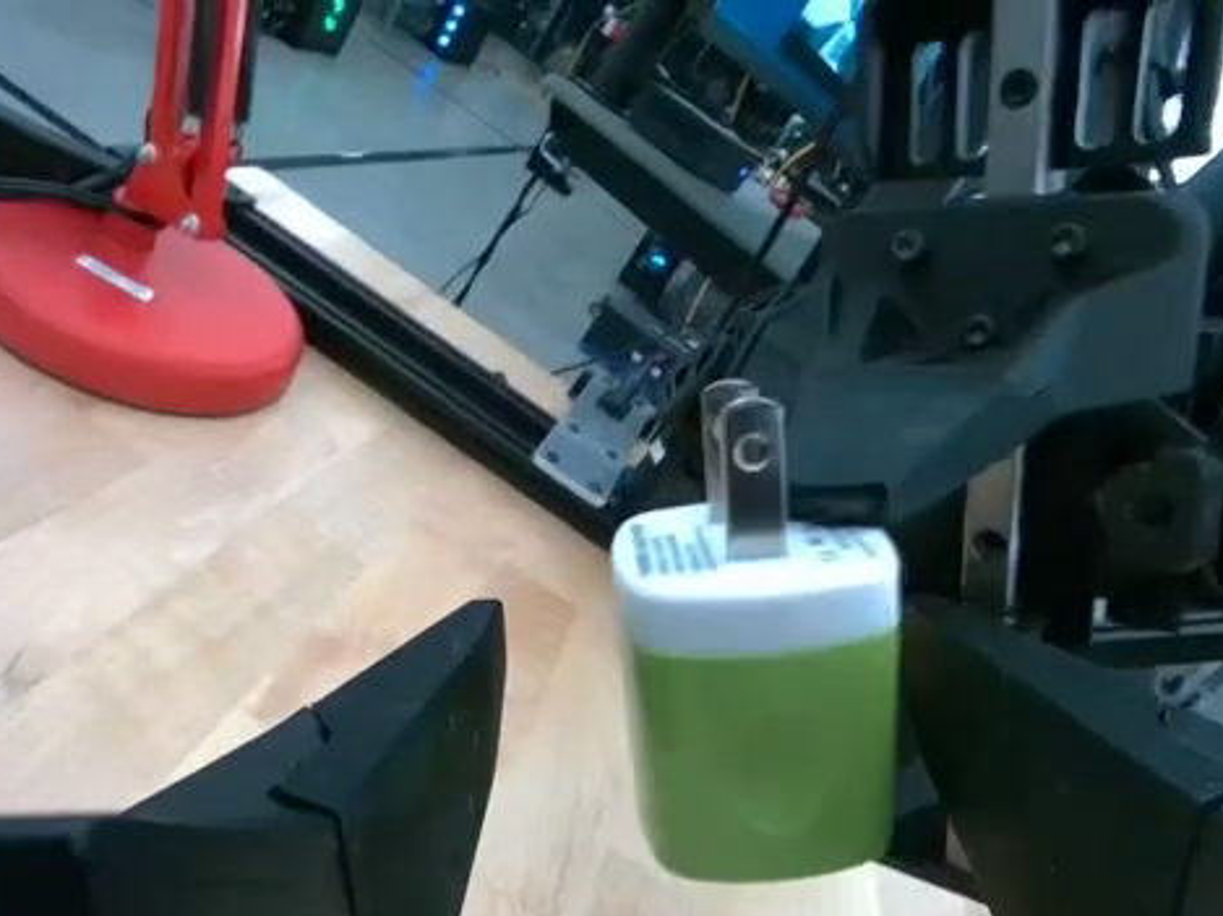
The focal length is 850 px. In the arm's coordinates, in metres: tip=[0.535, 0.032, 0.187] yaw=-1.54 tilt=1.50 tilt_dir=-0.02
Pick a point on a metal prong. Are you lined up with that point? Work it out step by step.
Metal prong: at (754, 418)
Spot straight below the gripper: (697, 626)
Error right in the picture ~ -0.014 m, after correcting for the viewing angle (in raw pixels, the point is right of the landing spot)
Error up in the picture ~ -0.007 m, after correcting for the viewing angle (in raw pixels, the point is above the landing spot)
Picture right, in the arm's axes = (cos(yaw), sin(yaw)) = (cos(-1.54), sin(-1.54)) = (0.031, -1.000)
Picture up, in the arm's axes = (-sin(yaw), cos(yaw)) = (1.000, 0.031)
Move = error right * picture right + error up * picture up = -0.014 * (0.031, -1.000) + (-0.007) * (1.000, 0.031) = (-0.007, 0.014) m
Goal = tip + move = (0.535, 0.032) + (-0.007, 0.014) = (0.528, 0.046) m
Length of the move = sqrt((-0.007)**2 + 0.014**2) = 0.016 m
Lined up (within 0.02 m)? 0.016 < 0.02, so yes
